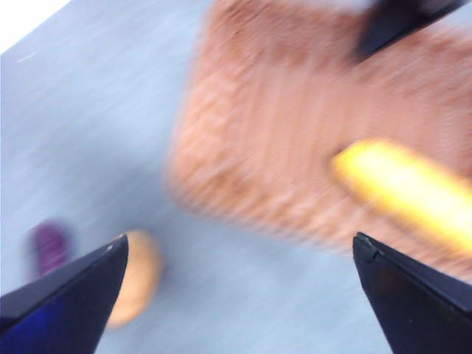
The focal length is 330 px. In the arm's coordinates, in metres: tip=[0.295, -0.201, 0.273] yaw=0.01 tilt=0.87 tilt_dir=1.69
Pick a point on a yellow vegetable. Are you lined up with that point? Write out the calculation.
Yellow vegetable: pixel (405, 186)
Where the gripper would land if lowered straight down: (272, 318)
Offset right in the picture ≈ 0.132 m
Offset up in the picture ≈ 0.102 m
Picture right, in the arm's axes = (cos(yaw), sin(yaw)) = (cos(0.01), sin(0.01)) = (1.000, 0.010)
Picture up, in the arm's axes = (-sin(yaw), cos(yaw)) = (-0.010, 1.000)
Move = offset right · picture right + offset up · picture up = 0.132 · (1.000, 0.010) + 0.102 · (-0.010, 1.000) = (0.131, 0.103) m
Goal = tip + move = (0.295, -0.201) + (0.131, 0.103) = (0.426, -0.098) m
Length of the move = √(0.131² + 0.103²) = 0.167 m
Lined up (within 0.02 m)? 0.167 ≥ 0.02, so no
